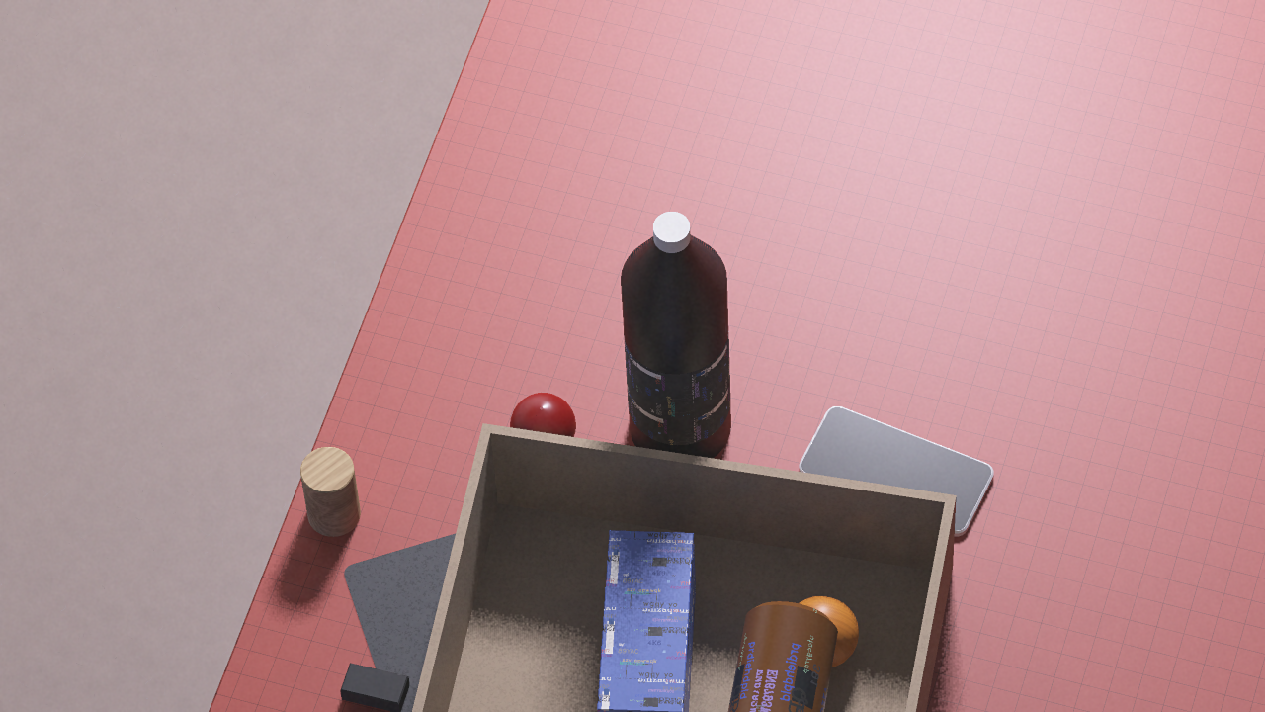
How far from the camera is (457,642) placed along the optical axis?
4.180 m

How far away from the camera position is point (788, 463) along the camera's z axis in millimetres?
4306

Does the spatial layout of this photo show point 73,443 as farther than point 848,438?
Yes

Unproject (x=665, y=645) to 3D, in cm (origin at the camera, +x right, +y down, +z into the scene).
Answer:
(2.7, 23.6, 410.4)

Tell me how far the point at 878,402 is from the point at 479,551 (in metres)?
0.378

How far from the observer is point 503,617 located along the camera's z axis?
166.58 inches

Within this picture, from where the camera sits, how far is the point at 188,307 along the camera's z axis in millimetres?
5501

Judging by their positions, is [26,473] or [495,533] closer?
[495,533]

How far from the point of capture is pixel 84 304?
5.508 meters

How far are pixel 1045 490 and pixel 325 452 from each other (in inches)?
24.16

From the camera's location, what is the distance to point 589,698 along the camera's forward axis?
4.188 metres

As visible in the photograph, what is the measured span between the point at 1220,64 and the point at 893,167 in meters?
0.314

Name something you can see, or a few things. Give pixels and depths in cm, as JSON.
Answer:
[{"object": "bottle", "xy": [677, 342], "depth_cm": 413.2}, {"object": "cylinder", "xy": [330, 491], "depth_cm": 421.7}]

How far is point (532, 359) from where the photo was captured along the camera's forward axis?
172.00 inches

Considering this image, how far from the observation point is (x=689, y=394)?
165.46 inches

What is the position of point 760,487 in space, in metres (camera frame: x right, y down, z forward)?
(0.107, 0.109, 4.179)

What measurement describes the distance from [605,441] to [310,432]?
1.136 m
